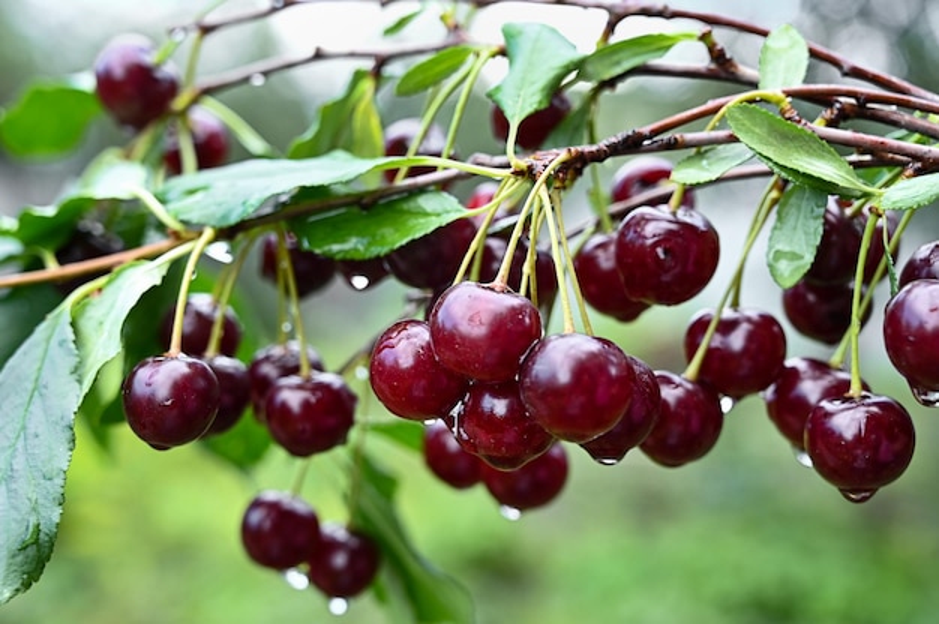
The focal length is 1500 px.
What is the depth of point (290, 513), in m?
0.380
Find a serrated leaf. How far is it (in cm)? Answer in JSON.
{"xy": [257, 185], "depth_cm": 32.8}
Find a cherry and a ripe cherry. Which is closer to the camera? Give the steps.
Cherry: at (576, 386), depth: about 26.1 cm
Ripe cherry: at (170, 399), depth: about 30.2 cm
Comparison: 26.1 < 30.2
Closer to the camera: cherry
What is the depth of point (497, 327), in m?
0.265
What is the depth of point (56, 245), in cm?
37.8
